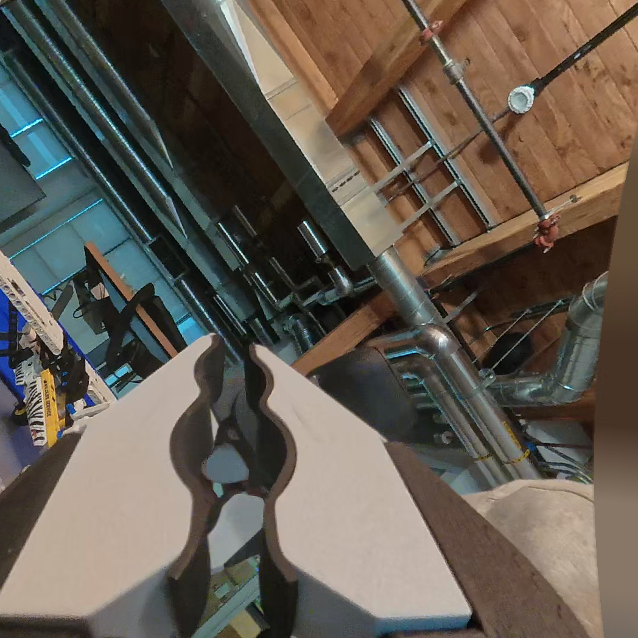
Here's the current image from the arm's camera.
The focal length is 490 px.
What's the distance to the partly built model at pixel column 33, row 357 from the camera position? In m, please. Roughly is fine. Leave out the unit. 0.4
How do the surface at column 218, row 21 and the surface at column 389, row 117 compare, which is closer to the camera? surface at column 218, row 21
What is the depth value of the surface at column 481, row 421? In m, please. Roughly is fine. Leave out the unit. 3.1
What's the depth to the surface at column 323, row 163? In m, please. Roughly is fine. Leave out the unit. 3.2
